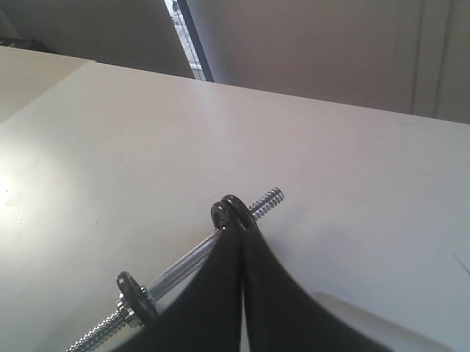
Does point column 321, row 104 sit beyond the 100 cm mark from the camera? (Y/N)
N.
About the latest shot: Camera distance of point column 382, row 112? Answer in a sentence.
Its depth is about 69.3 cm.
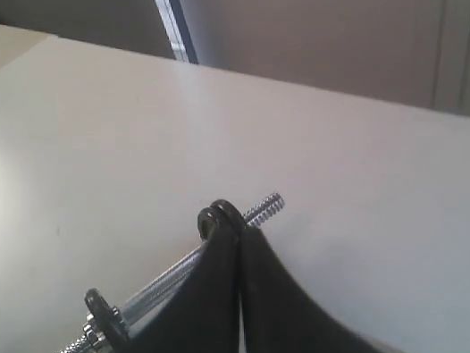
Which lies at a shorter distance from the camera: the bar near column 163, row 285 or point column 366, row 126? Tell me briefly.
The bar near column 163, row 285.
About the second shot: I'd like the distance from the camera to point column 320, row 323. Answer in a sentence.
The depth is 7.7 cm.
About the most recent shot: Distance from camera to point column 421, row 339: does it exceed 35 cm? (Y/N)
Y.
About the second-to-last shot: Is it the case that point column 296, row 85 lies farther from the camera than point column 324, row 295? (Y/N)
Y.
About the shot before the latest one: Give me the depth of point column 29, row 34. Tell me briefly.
About 278.5 cm from the camera.
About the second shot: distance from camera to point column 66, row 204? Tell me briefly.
74.3 cm or so.
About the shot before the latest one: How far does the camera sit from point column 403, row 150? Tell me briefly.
About 61.5 cm.
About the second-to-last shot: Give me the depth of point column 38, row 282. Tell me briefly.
Maybe 62.8 cm.
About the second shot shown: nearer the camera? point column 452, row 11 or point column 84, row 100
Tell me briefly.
Point column 84, row 100, by the look of it.
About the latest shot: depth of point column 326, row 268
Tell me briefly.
55.3 cm, roughly.
